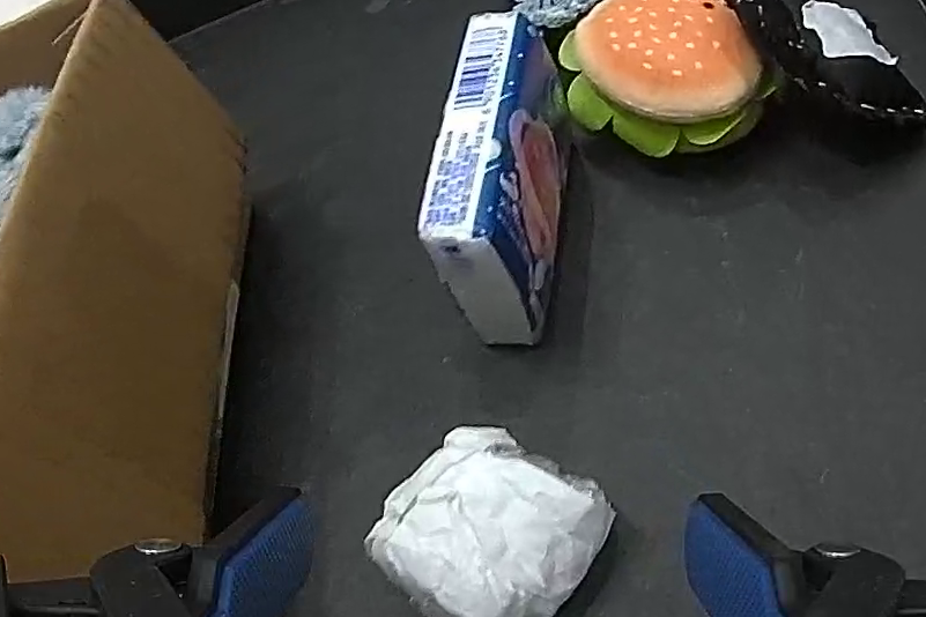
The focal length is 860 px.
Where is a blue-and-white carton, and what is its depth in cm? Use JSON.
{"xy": [502, 148], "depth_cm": 19.2}
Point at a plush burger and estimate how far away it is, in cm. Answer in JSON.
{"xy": [668, 69], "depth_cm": 21.7}
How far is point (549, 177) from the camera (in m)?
0.220
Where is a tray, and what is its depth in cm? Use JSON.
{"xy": [925, 356], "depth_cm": 18.4}
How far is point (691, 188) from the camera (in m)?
0.229
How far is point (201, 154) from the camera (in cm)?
23.4
